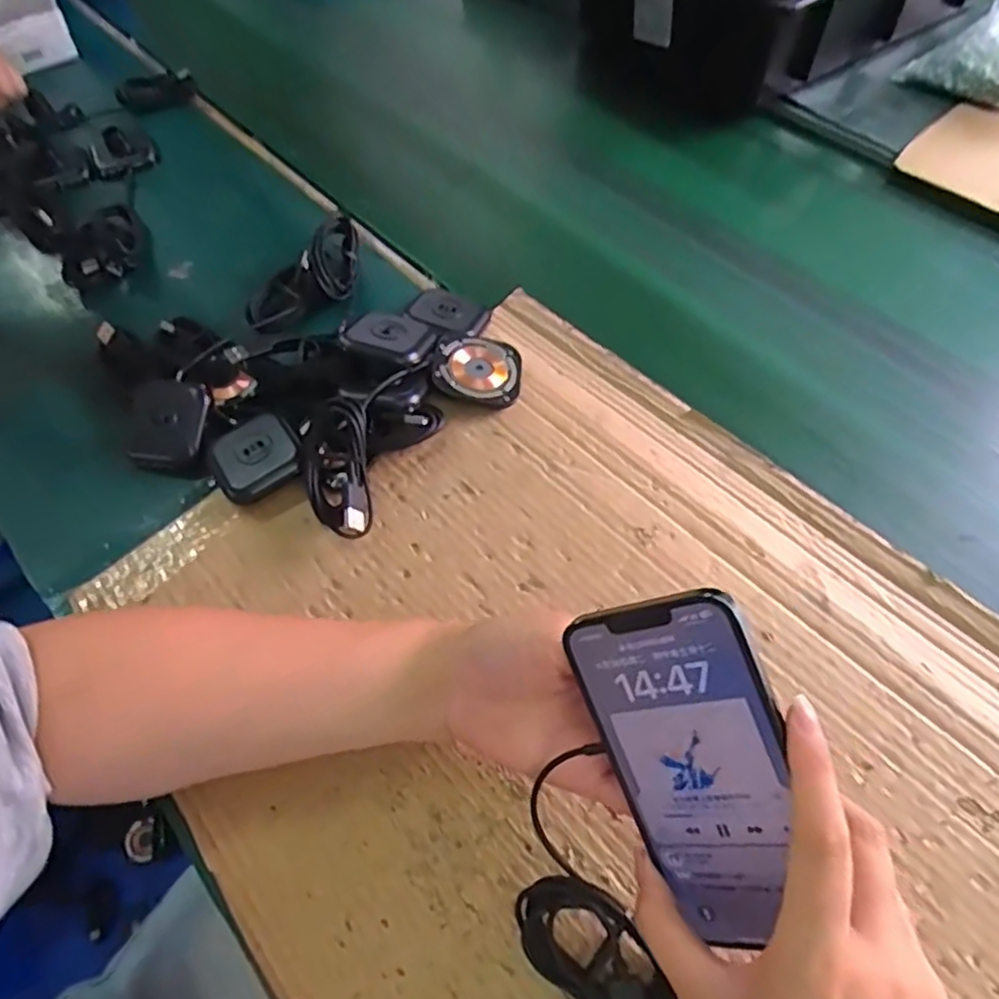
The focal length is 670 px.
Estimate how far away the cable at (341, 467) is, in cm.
41.2
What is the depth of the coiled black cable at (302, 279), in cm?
50.5
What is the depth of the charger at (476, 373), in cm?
45.9
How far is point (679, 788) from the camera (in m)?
0.253
